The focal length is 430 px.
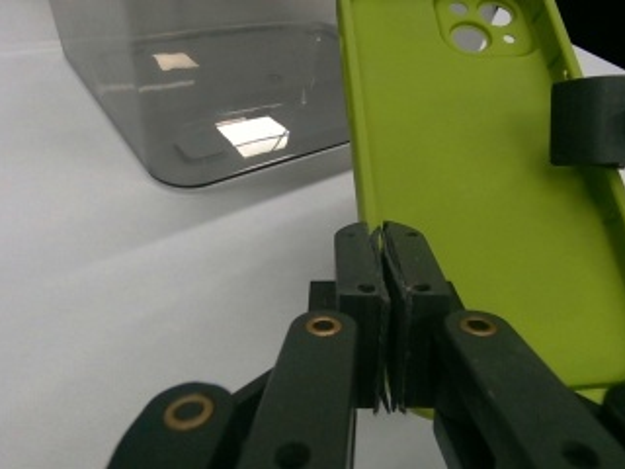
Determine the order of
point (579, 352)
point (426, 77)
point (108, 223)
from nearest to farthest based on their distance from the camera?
point (579, 352)
point (426, 77)
point (108, 223)

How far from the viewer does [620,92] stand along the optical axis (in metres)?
0.108

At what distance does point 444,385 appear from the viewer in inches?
2.85

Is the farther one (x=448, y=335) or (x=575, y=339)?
(x=575, y=339)

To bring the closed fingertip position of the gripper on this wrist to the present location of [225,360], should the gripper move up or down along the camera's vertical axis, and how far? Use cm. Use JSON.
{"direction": "down", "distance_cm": 3.6}

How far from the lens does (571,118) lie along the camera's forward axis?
0.115m

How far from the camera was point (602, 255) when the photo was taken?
0.111 m

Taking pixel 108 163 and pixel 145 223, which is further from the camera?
pixel 108 163

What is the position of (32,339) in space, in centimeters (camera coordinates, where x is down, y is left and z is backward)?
(3.5, 9.3, -14.4)

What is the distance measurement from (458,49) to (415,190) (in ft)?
0.231

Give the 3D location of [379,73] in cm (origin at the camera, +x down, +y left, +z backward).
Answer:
(-5.7, -2.4, -14.9)

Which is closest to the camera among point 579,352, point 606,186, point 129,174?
point 579,352

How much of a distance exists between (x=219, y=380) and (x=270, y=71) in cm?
12.9

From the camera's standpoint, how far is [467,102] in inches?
5.76

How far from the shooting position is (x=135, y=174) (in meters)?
0.208

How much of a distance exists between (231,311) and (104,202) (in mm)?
81

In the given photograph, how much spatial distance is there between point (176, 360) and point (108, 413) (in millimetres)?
25

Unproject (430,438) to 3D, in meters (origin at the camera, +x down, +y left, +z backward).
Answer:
(0.069, -0.040, -0.140)

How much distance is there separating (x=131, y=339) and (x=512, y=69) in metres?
0.167

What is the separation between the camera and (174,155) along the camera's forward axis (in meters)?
0.193

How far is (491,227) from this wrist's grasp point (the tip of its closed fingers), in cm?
4.4

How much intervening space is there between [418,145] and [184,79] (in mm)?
96

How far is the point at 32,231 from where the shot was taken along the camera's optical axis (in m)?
0.175

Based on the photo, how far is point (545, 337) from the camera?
3.88 inches

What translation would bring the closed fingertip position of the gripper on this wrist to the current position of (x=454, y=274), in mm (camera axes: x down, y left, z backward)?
(4, -24, -3)

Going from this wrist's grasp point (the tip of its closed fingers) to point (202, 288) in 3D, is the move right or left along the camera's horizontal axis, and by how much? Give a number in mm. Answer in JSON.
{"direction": "left", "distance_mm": 58}

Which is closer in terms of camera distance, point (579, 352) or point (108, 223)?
point (579, 352)
